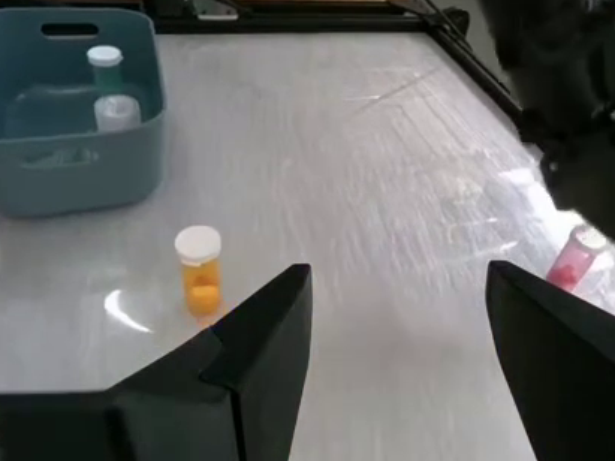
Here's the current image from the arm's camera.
Query: In order to align with the small pink medicine bottle near (576,256), should the arm translate left or right?
Result: right
Query: Approach-axis distance from fingertips to the small pink medicine bottle near (576,256), please. I need it in mm. Number only.
Result: 221
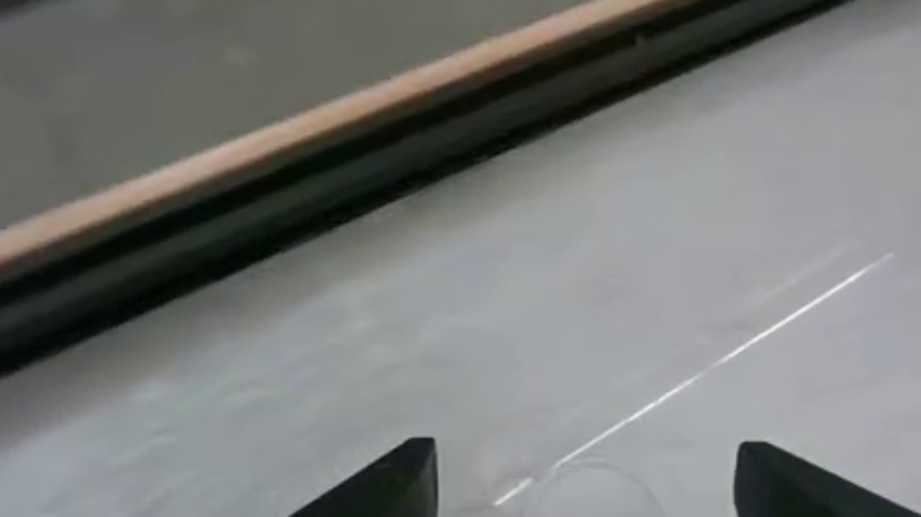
Query: In order to align with the black frame rail, should the arm translate left or right?
Result: left
Query: Approach-axis distance from fingertips to the black frame rail, please. I need it in mm. Number only.
Result: 103
